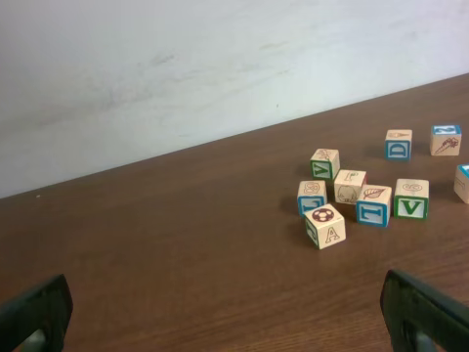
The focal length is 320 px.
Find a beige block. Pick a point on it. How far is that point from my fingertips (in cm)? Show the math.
Where the fingertips would meet: pixel (225, 289), depth ≈ 9.5 cm
Beige block: pixel (323, 218), depth ≈ 31.9 cm
Forward = object depth - fingertip depth = 31.9 - 9.5 = 22.4 cm
Right of the fingertips ≈ 9.7 cm
Down from the fingertips ≈ 0.8 cm
Straight-line distance = √(forward² + right² + down²) = √(22.4² + 9.7² + 0.8²) = 24.4 cm
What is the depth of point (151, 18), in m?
0.524
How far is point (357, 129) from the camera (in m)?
0.532
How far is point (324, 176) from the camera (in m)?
0.425
